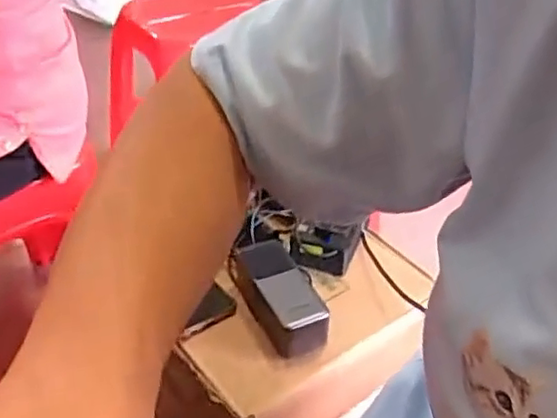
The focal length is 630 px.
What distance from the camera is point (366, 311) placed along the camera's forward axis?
2.334 feet

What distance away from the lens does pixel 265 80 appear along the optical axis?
0.944 ft

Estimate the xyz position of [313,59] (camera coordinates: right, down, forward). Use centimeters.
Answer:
(1.6, -6.6, 27.9)

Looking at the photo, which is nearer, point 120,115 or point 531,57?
point 531,57

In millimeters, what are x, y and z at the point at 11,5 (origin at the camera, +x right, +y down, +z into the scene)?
(-306, -234, 755)

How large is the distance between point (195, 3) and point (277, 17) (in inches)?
47.75

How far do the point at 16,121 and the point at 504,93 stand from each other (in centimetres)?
71.2

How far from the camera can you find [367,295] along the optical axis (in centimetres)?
73.1

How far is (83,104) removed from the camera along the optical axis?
2.949 ft

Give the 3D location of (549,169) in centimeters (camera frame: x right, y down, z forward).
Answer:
(10.0, -1.5, 22.6)

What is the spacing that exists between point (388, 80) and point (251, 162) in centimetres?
8.5

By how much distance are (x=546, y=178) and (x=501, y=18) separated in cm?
6.1

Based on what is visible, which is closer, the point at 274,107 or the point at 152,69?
the point at 274,107

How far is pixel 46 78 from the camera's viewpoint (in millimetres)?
832

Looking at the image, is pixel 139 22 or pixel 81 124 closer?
pixel 81 124

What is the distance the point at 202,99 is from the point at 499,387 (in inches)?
7.31

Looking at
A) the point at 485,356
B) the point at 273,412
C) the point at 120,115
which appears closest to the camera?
the point at 485,356

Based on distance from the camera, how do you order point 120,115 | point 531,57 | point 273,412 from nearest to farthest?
point 531,57, point 273,412, point 120,115

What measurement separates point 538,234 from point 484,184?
29mm

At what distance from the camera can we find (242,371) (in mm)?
633

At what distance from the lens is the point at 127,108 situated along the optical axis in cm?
154.8

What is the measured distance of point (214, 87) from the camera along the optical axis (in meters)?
0.304

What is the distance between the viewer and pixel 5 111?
2.629 ft
